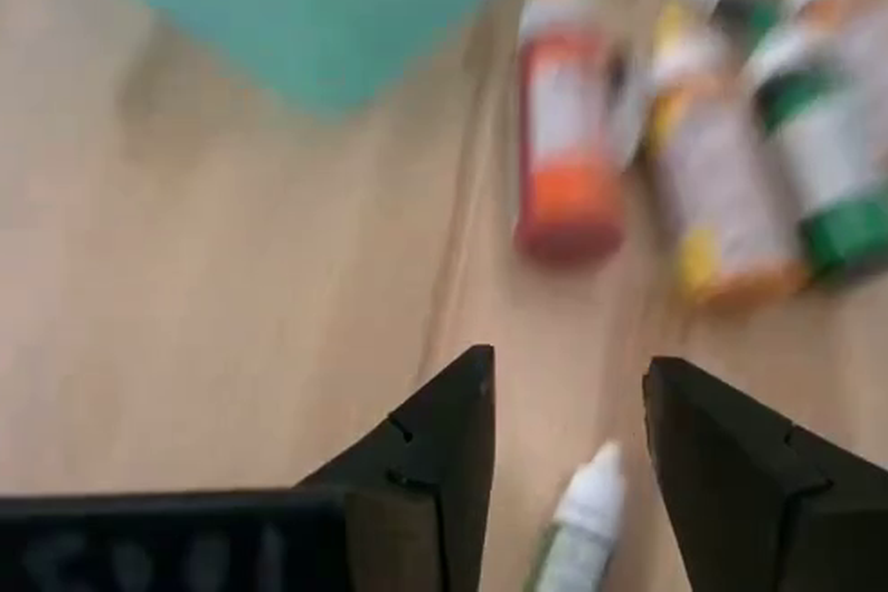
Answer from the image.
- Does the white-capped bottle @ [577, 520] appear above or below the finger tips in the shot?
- Below.
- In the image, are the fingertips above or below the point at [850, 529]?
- Above.
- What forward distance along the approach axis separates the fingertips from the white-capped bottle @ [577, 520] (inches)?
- 1.3in.
